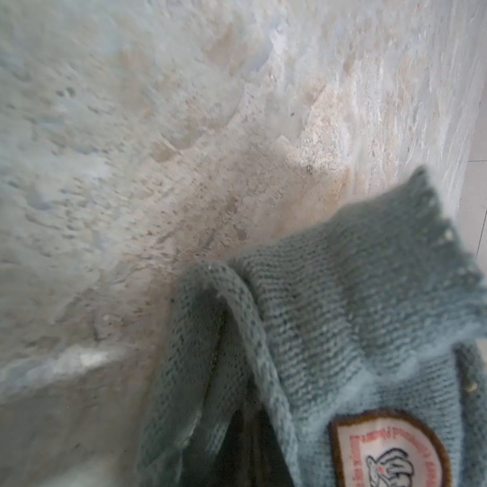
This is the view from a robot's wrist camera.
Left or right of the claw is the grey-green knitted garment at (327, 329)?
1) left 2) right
2) right
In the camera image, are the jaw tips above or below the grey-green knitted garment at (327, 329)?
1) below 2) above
1) below
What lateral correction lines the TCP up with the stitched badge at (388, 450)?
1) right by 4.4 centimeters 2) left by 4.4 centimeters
1) right by 4.4 centimeters
